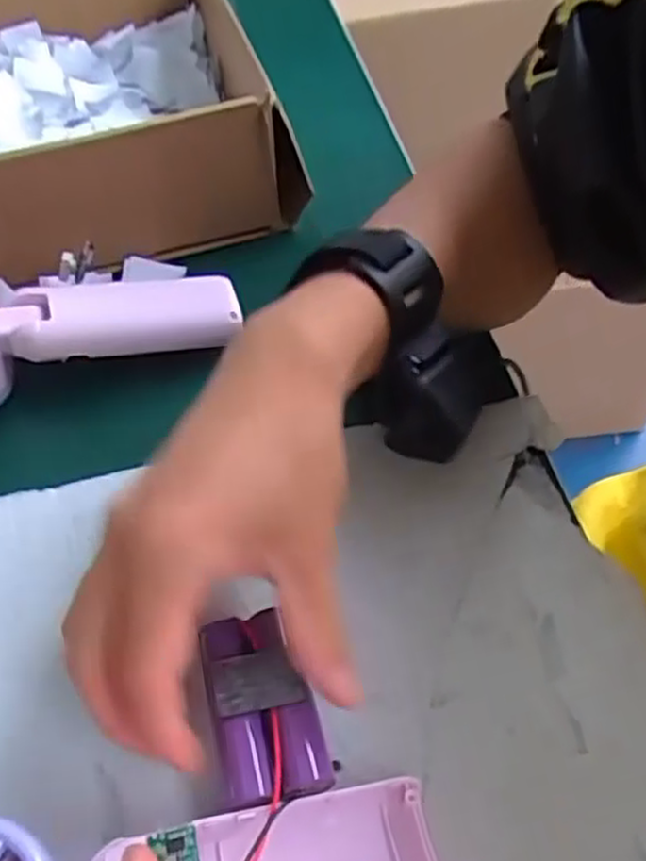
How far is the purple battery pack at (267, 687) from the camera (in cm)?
26.0
